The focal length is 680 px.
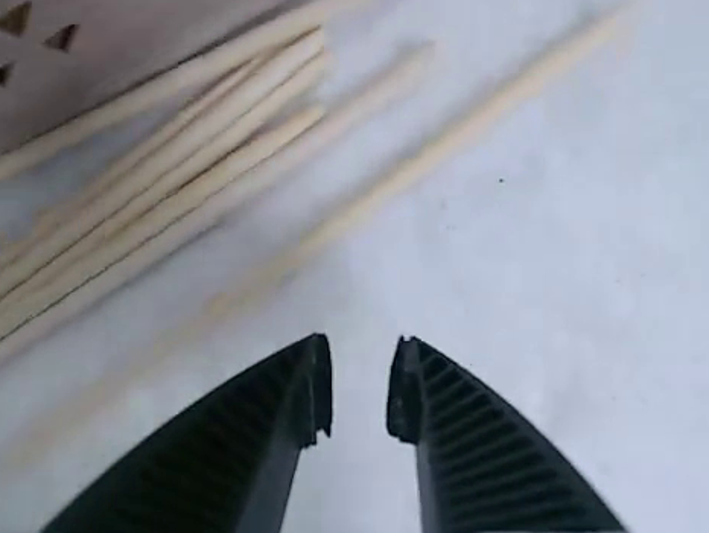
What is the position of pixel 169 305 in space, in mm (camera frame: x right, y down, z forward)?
(-49, 10, 182)

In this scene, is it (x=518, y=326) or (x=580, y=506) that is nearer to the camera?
(x=580, y=506)

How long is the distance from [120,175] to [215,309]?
4.2 centimetres

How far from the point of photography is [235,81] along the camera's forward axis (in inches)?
6.71

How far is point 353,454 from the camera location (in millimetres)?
177

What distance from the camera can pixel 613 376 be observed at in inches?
6.63

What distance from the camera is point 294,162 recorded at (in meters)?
0.17

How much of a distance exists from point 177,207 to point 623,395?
12.1 cm

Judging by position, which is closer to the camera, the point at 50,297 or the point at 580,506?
the point at 580,506

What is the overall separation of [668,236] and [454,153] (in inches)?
2.11

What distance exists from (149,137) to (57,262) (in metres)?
0.04

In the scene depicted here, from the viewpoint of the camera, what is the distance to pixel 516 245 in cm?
16.5

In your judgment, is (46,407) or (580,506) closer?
(580,506)

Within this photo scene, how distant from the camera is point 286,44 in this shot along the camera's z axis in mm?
168

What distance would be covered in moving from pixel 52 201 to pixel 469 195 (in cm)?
10.8

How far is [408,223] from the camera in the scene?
0.553 ft

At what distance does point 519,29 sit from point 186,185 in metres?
0.09

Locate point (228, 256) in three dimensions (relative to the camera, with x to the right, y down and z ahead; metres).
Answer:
(-0.032, -0.003, 0.177)

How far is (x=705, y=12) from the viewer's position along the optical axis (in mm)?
152

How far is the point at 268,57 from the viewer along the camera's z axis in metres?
0.17

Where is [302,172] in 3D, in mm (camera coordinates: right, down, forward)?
(-13, -23, 171)
